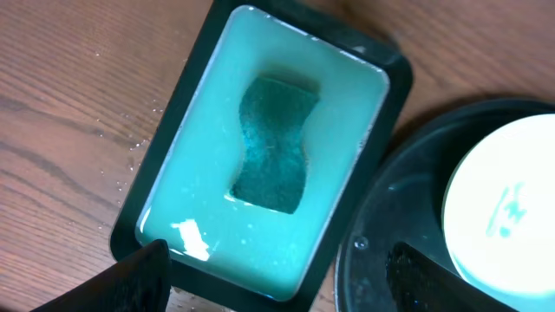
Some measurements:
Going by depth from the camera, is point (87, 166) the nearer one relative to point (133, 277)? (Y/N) N
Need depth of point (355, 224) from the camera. 28.3 centimetres
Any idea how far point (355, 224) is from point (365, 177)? 4.9 centimetres
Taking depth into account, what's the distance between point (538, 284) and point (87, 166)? 48.8 centimetres
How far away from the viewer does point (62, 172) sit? 27.0 centimetres
